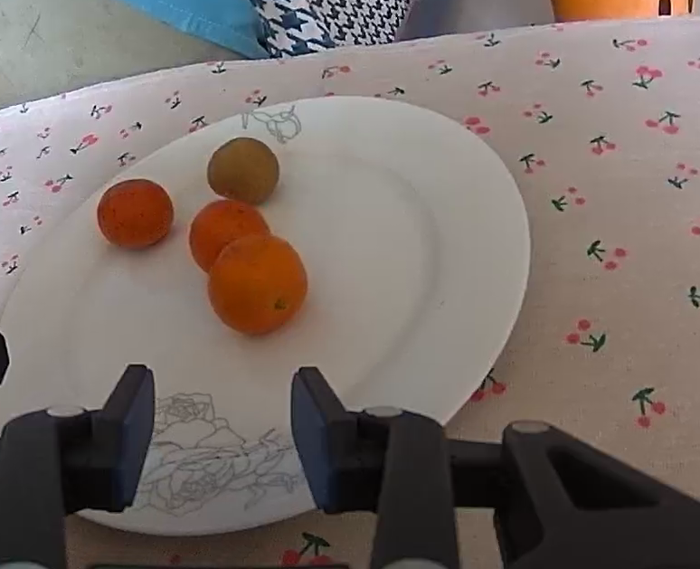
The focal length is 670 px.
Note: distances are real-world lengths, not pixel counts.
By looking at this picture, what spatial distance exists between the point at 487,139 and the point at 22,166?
0.895ft

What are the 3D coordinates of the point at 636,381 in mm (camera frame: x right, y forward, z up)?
(84, 184, -29)

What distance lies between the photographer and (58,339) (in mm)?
243

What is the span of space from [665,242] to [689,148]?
5.3 cm

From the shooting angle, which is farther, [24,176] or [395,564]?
[24,176]

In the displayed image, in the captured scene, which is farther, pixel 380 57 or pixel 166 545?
pixel 380 57

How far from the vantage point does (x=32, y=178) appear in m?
0.356

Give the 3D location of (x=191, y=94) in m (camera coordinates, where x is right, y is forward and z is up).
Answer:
(-0.088, 0.361, 0.107)

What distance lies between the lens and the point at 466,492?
0.310ft

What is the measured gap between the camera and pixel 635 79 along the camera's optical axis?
27.6cm

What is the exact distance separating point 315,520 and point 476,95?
0.204m

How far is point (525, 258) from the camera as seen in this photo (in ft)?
0.675

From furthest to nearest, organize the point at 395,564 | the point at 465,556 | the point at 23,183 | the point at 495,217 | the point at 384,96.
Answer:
1. the point at 23,183
2. the point at 384,96
3. the point at 495,217
4. the point at 465,556
5. the point at 395,564

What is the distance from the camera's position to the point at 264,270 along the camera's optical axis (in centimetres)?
21.0

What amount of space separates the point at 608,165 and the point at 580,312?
0.236ft

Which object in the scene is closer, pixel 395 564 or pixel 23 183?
pixel 395 564

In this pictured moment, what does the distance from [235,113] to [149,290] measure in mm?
129

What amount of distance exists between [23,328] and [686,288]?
9.61 inches

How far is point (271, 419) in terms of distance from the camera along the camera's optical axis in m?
0.202

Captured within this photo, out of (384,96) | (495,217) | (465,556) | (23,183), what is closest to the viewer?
(465,556)

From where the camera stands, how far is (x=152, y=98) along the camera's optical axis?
37.3 centimetres

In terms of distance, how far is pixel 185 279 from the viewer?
256 mm

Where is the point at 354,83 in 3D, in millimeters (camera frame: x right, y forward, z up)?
(4, 329, 100)
